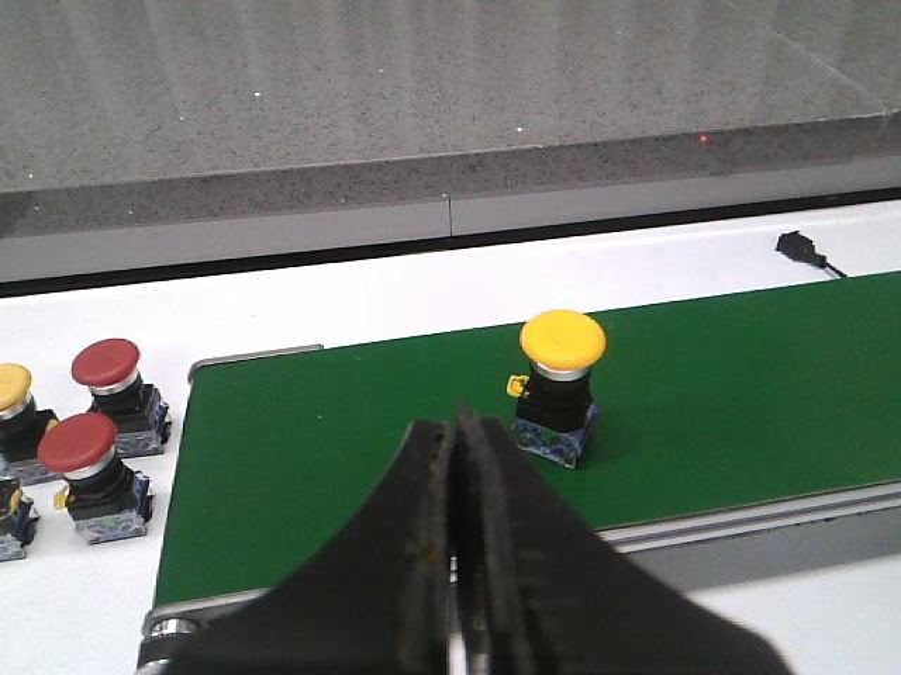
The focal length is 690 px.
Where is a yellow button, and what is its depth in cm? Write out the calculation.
Pixel: (561, 338)
Edge pixels: (521, 339), (606, 339)
Size in pixels = 606 − 521 = 85 px
True size ≈ 3.8 cm
Distance = focal length × true size / size in pixels = 690 × 3.8 / 85 = 30.8 cm
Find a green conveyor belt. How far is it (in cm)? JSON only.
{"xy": [755, 397], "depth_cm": 37.5}
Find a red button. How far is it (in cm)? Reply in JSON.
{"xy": [76, 443], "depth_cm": 36.0}
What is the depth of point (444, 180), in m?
0.567
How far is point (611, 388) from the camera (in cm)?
38.4
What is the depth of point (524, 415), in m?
0.338
